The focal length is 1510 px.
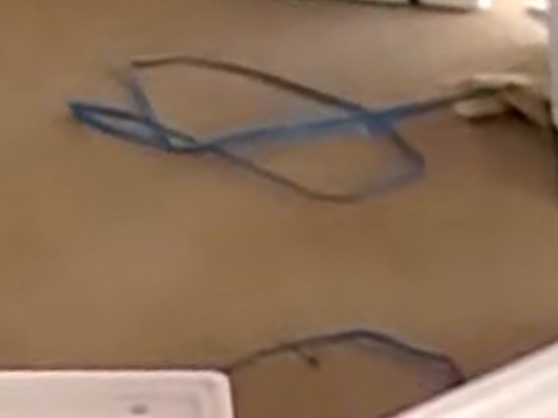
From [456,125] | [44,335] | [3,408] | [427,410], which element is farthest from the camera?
[456,125]

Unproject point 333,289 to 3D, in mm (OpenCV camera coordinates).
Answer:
(49, 74, 1396)

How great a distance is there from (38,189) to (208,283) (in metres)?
0.21

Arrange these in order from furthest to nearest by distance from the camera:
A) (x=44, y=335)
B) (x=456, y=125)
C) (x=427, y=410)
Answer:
(x=456, y=125)
(x=44, y=335)
(x=427, y=410)

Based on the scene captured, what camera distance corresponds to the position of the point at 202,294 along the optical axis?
1.39m

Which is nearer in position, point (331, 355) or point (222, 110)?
point (331, 355)

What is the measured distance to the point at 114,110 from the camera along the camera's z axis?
1.53 m

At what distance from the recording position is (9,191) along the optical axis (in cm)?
146.5

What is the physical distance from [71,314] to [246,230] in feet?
0.60

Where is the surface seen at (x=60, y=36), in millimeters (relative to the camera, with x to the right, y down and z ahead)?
(-249, -198, 1719)

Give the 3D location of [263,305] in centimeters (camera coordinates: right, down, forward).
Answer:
(-1.4, 8.8, 138.9)

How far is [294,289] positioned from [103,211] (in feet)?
0.66

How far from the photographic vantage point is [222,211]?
4.757 feet

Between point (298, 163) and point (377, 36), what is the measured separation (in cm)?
29.3

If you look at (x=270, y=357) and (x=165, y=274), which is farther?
(x=165, y=274)

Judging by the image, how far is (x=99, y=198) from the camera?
146.1cm

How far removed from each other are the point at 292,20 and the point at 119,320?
51.0 centimetres

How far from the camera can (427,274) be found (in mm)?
1395

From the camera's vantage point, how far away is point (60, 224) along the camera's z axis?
4.731 ft

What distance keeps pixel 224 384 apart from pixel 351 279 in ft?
0.77

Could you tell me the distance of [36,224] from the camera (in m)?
1.44

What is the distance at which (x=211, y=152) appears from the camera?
1.52m

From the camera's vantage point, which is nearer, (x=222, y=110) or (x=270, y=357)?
(x=270, y=357)
